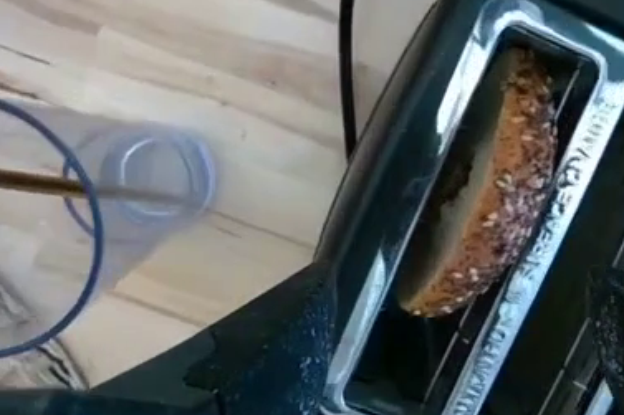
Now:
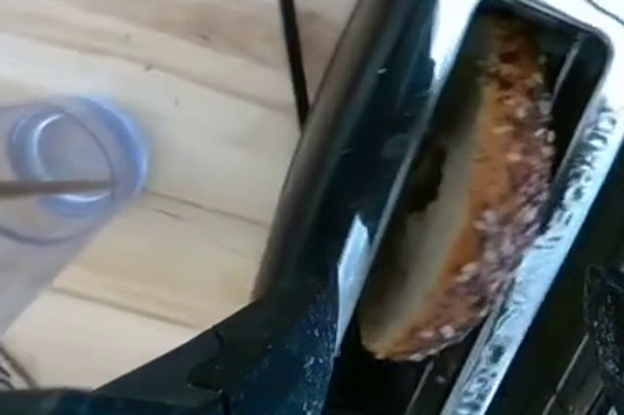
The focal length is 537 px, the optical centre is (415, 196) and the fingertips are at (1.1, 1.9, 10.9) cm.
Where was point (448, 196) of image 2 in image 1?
[476, 176]
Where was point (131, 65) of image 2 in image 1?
[210, 102]
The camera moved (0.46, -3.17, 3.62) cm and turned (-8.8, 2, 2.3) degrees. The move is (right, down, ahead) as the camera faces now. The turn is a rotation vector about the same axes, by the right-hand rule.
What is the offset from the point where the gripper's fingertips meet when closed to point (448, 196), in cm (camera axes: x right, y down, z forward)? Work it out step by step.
In image 1: (476, 176)
Lens distortion: small
Corrected for the turn = (476, 176) rotated by (8.8, -2, -2.3) degrees = (455, 90)
Shift in y = 90 - 196 = -106 px
Pixels from centre = 90 - 196 = -106 px
Depth = (focal length × move down - pixels from centre × move ahead) / shift = (537 × (-3.17) - (-106) × 3.62) / (-106) = (-1702.29 - (-383.72)) / (-106) = -1318.57 / (-106) = 12.4 cm
Right of the camera = (x - centre x) × depth / focal length = (448 - 415) × 12.4 / 537 = 0.8 cm
Down from the camera = (y - centre y) × depth / focal length = (196 - 196) × 12.4 / 537 = 0.0 cm
From the fingertips = (right, down, depth) - fingertips = (0.8, 0.0, 12.4) - (1.1, 1.9, 10.9) = (-0.3, -1.9, 1.5) cm
Is that point where the fingertips would close? no
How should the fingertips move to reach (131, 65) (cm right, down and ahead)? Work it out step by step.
In image 1: (210, 102)
Lens distortion: small
Corrected for the turn = (210, 102) rotated by (8.8, -2, -2.3) degrees = (174, 21)
Shift in y = 21 - 65 = -44 px
Pixels from centre = 21 - 196 = -175 px
Depth = (focal length × move down - pixels from centre × move ahead) / shift = (537 × (-3.17) - (-175) × 3.62) / (-44) = (-1702.29 - (-633.5)) / (-44) = -1068.79 / (-44) = 24.3 cm
Right of the camera ≈ -13.0 cm
Down from the camera ≈ -6.0 cm
From the fingertips = (right, down, depth) - fingertips = (-13.0, -6.0, 24.3) - (1.1, 1.9, 10.9) = (-14.1, -7.9, 13.4) cm
Is that point where the fingertips would close? no
